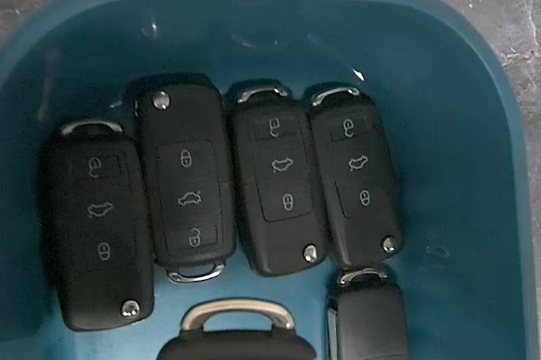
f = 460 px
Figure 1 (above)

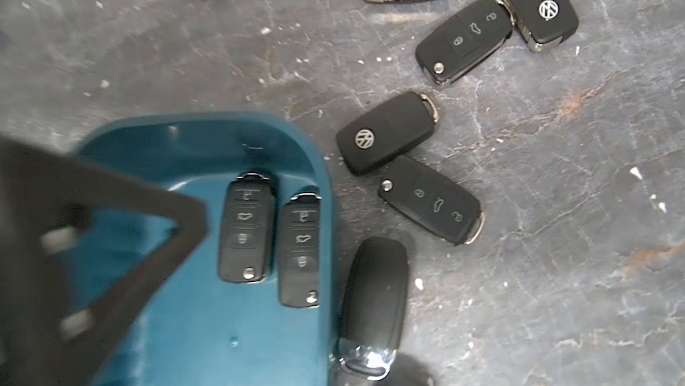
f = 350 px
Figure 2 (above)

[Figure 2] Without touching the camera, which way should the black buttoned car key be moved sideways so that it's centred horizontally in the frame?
left

